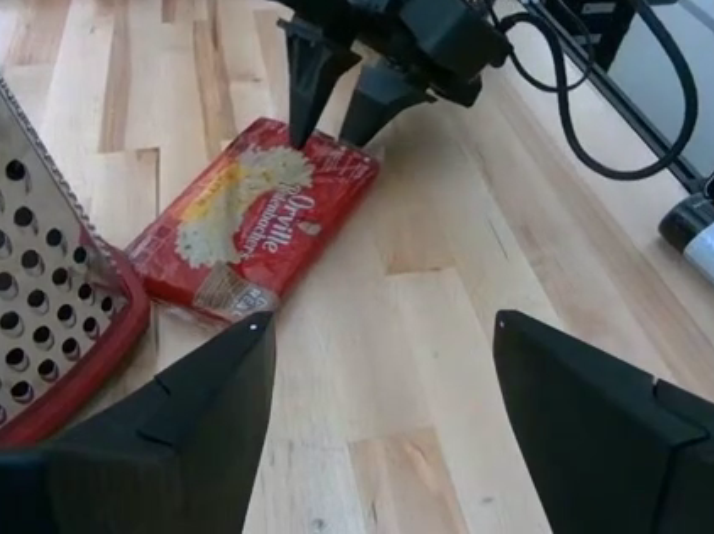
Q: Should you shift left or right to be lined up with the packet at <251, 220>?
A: left
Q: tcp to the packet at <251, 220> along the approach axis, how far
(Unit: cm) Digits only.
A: 21
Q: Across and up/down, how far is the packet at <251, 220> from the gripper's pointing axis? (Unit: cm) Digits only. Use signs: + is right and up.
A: -6, -5
